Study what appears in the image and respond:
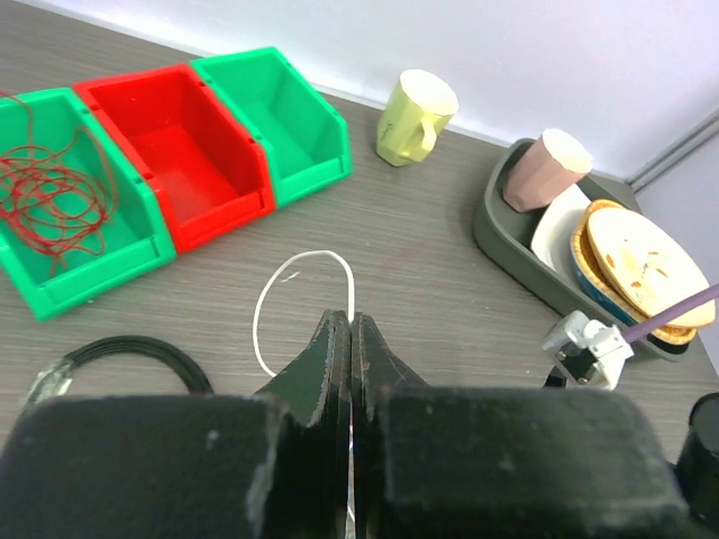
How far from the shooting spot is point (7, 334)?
0.355 m

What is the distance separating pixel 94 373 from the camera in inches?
14.32

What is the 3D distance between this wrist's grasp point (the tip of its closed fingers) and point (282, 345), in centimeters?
30.3

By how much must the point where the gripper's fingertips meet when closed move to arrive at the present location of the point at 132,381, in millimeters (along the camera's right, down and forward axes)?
(-191, 75, 222)

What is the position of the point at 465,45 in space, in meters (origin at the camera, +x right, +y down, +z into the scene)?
(0.155, -0.334, 0.646)

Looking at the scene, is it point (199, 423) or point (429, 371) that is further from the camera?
point (429, 371)

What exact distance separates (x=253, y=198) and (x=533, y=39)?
1.595 ft

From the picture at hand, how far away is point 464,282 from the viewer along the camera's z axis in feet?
1.875

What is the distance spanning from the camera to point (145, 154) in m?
0.486

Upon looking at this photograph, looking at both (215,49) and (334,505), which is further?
(215,49)

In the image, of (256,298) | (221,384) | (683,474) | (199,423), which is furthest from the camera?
(256,298)

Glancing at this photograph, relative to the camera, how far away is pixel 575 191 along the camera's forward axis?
27.75 inches

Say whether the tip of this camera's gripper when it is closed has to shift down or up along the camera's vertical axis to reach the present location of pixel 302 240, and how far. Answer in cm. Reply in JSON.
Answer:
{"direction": "up", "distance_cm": 5.4}

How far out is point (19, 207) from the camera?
15.80 inches

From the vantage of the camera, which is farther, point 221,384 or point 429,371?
point 429,371

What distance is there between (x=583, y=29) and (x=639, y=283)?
0.373m

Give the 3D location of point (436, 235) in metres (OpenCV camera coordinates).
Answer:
(0.103, -0.050, 0.597)

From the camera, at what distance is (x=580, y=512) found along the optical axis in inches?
1.15

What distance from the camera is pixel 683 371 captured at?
0.646 m

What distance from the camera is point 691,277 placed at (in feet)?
2.008

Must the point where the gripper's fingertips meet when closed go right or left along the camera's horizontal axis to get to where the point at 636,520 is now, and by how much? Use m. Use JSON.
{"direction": "right", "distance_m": 0.022}

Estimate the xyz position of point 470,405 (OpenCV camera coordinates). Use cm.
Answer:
(0.8, 1.0, 3.4)

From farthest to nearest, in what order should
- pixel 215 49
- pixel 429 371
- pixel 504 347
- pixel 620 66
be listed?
pixel 620 66
pixel 215 49
pixel 504 347
pixel 429 371

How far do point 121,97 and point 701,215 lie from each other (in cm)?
91.4

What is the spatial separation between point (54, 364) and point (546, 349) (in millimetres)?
373

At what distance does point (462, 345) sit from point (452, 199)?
0.231m
